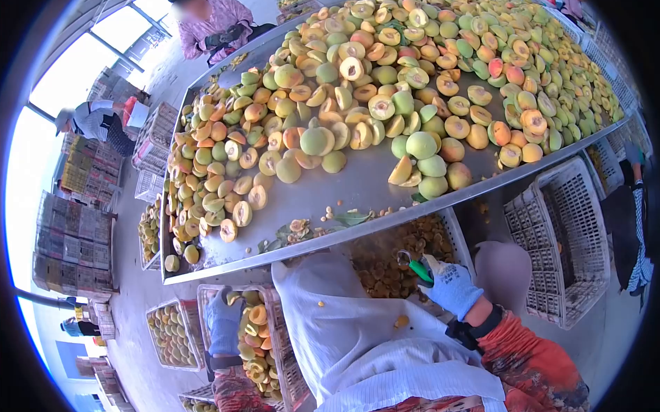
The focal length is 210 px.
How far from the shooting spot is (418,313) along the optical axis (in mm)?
404

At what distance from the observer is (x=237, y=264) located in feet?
1.58

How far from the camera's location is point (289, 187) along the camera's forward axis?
0.55m

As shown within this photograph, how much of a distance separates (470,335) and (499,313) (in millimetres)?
62

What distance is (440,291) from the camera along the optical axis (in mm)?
297

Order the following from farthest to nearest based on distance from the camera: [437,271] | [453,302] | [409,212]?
[409,212]
[437,271]
[453,302]

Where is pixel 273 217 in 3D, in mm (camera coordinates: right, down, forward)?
(-145, 29, 533)

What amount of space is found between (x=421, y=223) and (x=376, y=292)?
0.843ft

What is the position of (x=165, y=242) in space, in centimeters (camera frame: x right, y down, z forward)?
(-62.8, 13.5, 62.8)

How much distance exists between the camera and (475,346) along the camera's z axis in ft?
0.84

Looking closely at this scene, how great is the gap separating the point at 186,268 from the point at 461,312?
0.80m

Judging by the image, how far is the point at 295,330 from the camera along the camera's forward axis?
407 millimetres

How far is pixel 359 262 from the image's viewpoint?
0.68 meters

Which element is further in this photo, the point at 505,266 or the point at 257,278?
the point at 257,278

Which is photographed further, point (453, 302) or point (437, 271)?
point (437, 271)

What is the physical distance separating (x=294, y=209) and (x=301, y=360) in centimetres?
36.8

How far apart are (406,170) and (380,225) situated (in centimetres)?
11.8

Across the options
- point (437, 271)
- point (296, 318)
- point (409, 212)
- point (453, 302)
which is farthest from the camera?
point (296, 318)

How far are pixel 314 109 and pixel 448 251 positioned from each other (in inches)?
22.72

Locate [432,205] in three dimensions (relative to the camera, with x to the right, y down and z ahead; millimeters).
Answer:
(187, -1, 361)

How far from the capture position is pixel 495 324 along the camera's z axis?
21.8 centimetres

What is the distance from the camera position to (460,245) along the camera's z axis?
47.6 cm
